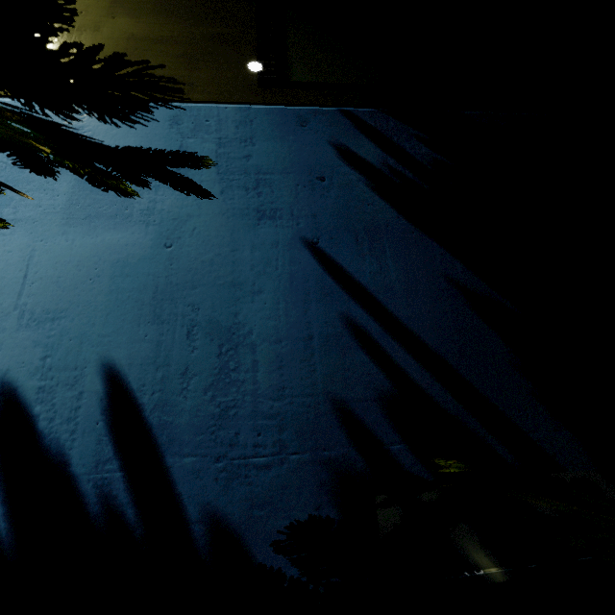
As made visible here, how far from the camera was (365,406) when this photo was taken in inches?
62.9

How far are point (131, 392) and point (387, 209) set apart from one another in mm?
1827

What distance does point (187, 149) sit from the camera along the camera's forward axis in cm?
204

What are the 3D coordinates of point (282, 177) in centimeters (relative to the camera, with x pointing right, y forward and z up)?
(-17, 203, 86)

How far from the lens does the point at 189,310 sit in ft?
5.52

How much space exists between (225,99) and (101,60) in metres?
2.11

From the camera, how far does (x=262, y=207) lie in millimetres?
1944

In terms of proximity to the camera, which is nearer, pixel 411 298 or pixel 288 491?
pixel 288 491

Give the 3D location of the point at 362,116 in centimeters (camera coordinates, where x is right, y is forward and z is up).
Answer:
(41, 228, 141)

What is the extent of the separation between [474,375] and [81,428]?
202 centimetres

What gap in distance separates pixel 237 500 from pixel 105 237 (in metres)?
1.59

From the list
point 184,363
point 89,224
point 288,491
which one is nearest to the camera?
point 288,491

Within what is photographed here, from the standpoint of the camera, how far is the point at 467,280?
190 centimetres

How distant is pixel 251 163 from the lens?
2.05m

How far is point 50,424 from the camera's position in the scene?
1446 mm

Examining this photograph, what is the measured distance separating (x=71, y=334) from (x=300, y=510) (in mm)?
1438

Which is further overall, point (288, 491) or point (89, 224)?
point (89, 224)

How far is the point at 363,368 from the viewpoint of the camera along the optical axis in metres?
1.66

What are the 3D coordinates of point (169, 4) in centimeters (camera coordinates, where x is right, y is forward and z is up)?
(-112, 250, 247)

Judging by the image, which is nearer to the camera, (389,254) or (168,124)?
(389,254)

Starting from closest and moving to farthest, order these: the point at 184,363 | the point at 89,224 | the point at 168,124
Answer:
the point at 184,363 < the point at 89,224 < the point at 168,124

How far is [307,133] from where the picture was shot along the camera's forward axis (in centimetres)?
218

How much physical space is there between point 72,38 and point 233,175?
5.62 ft
